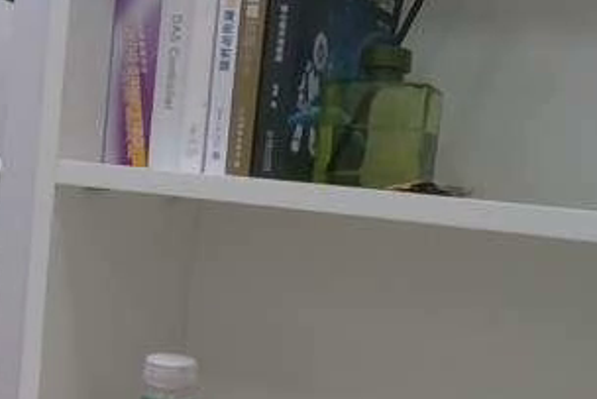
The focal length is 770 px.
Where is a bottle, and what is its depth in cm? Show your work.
Location: (381, 118)
Edges: (321, 111), (438, 122)
Span in the image = sqrt((438 - 321)^2 + (122 - 111)^2) = 118 px
Actual span ≈ 9.4 cm
Depth = focal length * actual span / span in the image = 770 * 9.4 / 118 = 61.3 cm
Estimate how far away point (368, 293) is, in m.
0.750
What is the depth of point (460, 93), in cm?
71.1
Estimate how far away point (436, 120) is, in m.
0.615
